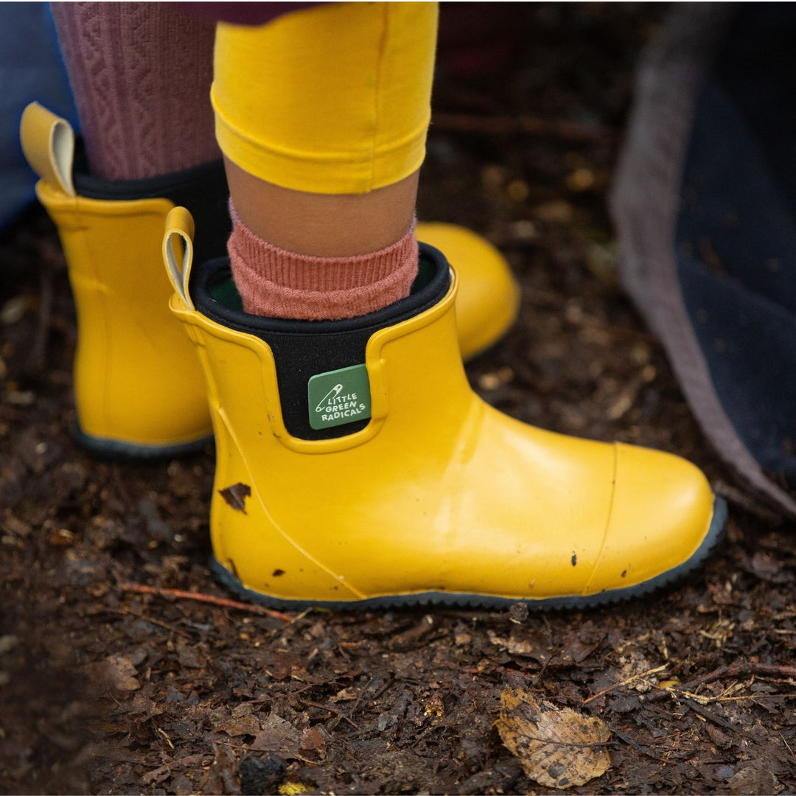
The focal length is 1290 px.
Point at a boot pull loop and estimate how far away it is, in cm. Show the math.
Position in the image: (179, 250)
Endpoints: (177, 207), (186, 306)
Size in the image = √((186 − 177)² + (306 − 207)²) = 99 px
Physical size ≈ 3.7 cm
Distance = focal length × physical size ÷ size in the image = 1290 × 3.7 ÷ 99 = 48.2 cm
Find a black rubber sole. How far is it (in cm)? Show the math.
Position in the image: (489, 599)
Endpoints: (226, 587), (712, 551)
Size in the image = √((712 − 226)² + (587 − 551)²) = 487 px
Physical size ≈ 19.5 cm
Distance = focal length × physical size ÷ size in the image = 1290 × 19.5 ÷ 487 = 51.7 cm
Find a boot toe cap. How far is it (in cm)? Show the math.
Position in the image: (654, 519)
Endpoints: (625, 587), (677, 456)
Size in the image = √((677 − 625)² + (587 − 456)²) = 141 px
Physical size ≈ 5.6 cm
Distance = focal length × physical size ÷ size in the image = 1290 × 5.6 ÷ 141 = 51.2 cm
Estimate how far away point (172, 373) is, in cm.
57.4
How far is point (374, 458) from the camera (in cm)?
50.0
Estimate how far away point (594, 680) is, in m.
0.489
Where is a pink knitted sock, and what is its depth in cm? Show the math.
Position in the image: (318, 278)
Endpoints: (232, 275), (412, 281)
Size in the image = √((412 − 232)² + (281 − 275)²) = 180 px
Physical size ≈ 6.5 cm
Distance = focal length × physical size ÷ size in the image = 1290 × 6.5 ÷ 180 = 46.6 cm
